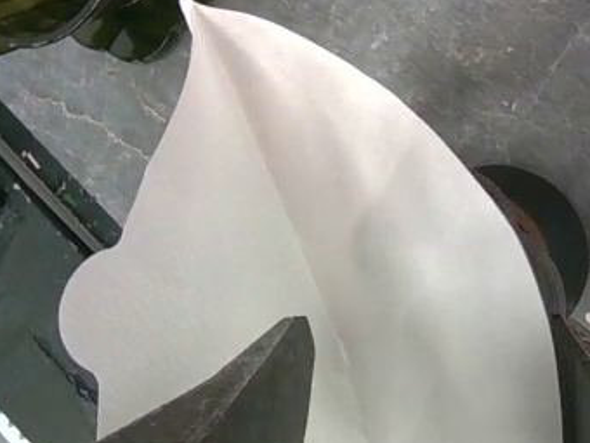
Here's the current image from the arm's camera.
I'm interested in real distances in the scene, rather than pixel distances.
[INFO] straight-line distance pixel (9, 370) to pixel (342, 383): 39.8 cm
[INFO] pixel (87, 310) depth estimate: 14.7 cm
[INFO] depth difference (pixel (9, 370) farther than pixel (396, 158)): 36.4 cm
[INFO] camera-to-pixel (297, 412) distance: 13.7 cm
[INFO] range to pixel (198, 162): 14.5 cm
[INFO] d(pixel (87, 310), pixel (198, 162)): 3.4 cm
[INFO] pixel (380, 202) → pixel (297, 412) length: 4.1 cm
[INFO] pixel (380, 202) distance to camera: 13.2 cm
